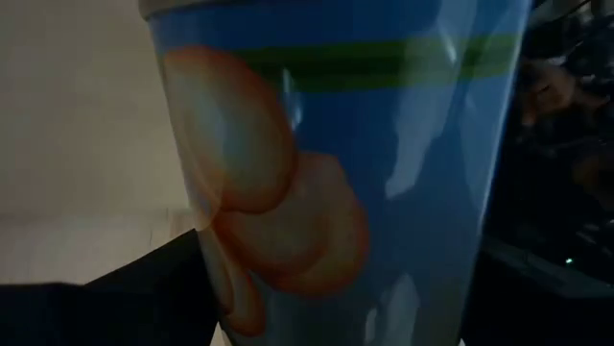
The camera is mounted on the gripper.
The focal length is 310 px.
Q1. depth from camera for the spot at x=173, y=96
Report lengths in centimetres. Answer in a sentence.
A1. From the viewpoint of this photo, the spot at x=173, y=96 is 6.5cm away.

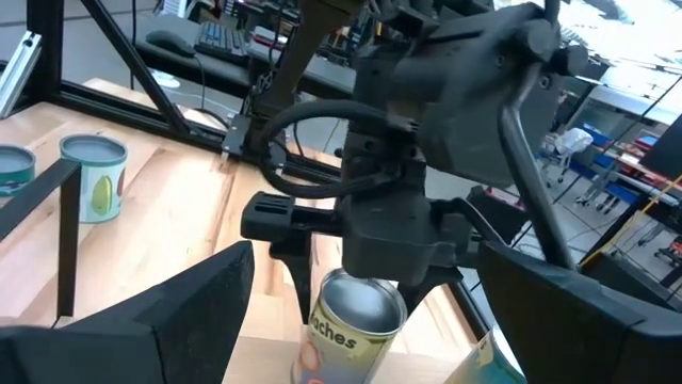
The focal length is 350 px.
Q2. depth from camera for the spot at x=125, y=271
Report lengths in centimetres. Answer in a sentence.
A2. From the viewpoint of this photo, the spot at x=125, y=271 is 36.7cm away.

